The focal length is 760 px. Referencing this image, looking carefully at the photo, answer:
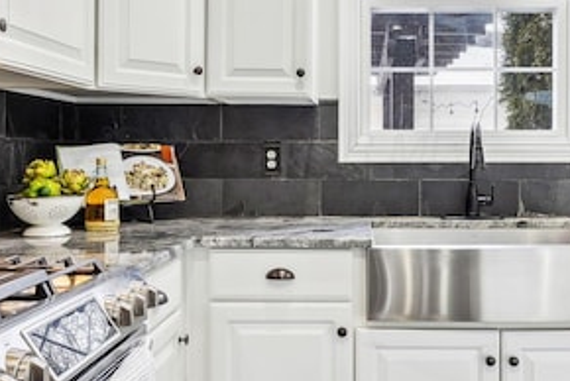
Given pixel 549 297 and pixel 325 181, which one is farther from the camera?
pixel 325 181

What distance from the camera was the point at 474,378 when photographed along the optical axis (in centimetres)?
231

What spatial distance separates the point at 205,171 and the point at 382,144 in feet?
2.33

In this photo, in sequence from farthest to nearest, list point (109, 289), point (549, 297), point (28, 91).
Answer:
point (28, 91)
point (549, 297)
point (109, 289)

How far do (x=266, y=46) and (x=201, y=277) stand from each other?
842 mm

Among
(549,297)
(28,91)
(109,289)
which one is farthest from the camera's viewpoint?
(28,91)

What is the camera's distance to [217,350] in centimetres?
238

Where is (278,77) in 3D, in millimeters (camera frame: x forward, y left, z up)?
(2660, 22, 398)

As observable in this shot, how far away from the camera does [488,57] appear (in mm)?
3030

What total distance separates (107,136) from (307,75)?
90 cm

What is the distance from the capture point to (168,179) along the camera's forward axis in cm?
291

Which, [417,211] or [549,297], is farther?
[417,211]

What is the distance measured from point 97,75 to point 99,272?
88 cm

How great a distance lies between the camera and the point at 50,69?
2.10m

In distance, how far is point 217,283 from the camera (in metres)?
2.37

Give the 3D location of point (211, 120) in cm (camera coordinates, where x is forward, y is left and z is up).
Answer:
(302, 29, 28)

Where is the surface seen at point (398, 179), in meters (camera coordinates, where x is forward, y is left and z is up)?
(2.99, -0.45, 0.04)

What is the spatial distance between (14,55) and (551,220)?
1.92 meters

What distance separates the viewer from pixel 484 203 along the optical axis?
2.91 meters

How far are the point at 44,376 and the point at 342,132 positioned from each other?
6.52 feet

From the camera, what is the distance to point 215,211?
3031 millimetres

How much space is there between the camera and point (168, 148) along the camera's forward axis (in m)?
2.95
